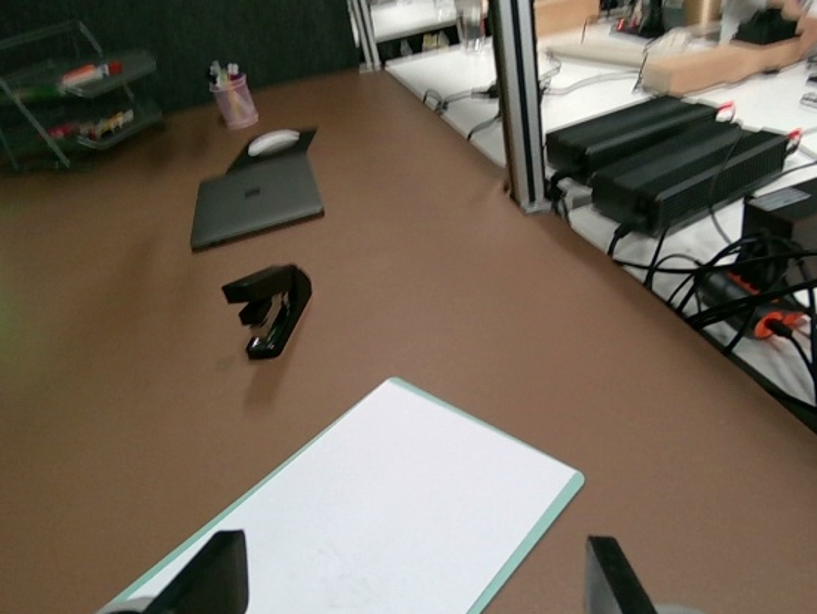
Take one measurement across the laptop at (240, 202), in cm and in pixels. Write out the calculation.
Physical size: about 20.9 cm
Edge pixels: (195, 216), (314, 181)
Size in the image = sqrt((314 - 195)^2 + (216 - 181)^2) = 124 px
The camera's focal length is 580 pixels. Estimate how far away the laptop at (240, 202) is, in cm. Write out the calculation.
Depth = focal length * physical size / size in the image = 580 * 20.9 / 124 = 97.8 cm
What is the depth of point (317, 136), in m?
1.259
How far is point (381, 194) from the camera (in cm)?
94.0
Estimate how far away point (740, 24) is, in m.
1.176
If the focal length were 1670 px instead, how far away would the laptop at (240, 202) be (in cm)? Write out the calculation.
Depth = focal length * physical size / size in the image = 1670 * 20.9 / 124 = 281.5 cm
